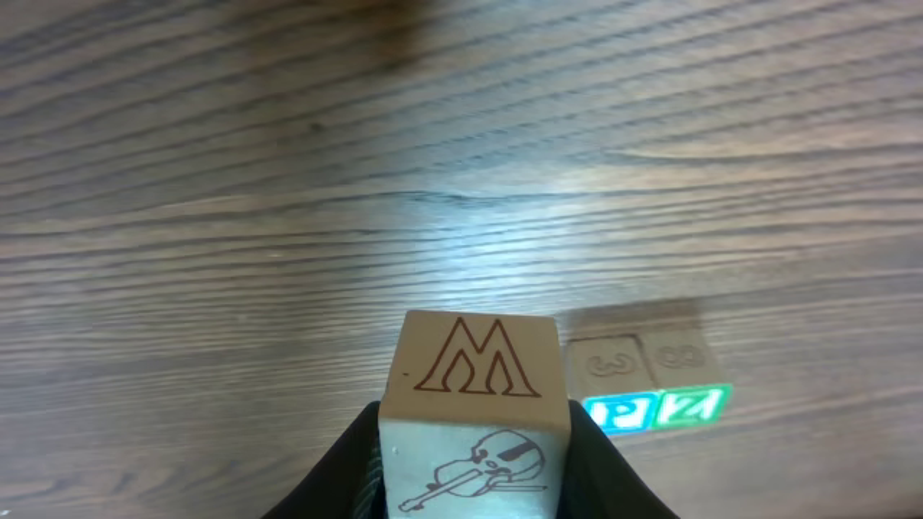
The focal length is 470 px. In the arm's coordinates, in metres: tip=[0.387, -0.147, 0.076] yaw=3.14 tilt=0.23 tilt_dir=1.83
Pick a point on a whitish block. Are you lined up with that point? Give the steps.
Whitish block: at (472, 415)
Going straight down, the gripper lands at: (458, 426)
Error right in the image: about 0.002 m
Error up in the image: about 0.019 m
Image right, in the arm's axes = (cos(yaw), sin(yaw)) = (cos(3.14), sin(3.14)) = (-1.000, 0.002)
Image up, in the arm's axes = (-sin(yaw), cos(yaw)) = (-0.002, -1.000)
Move = error right * image right + error up * image up = 0.002 * (-1.000, 0.002) + 0.019 * (-0.002, -1.000) = (-0.002, -0.019) m
Goal = tip + move = (0.387, -0.147) + (-0.002, -0.019) = (0.385, -0.166) m
Distance to move = sqrt((-0.002)^2 + (-0.019)^2) = 0.019 m
Lined up (within 0.02 m)? 0.019 < 0.02, so yes
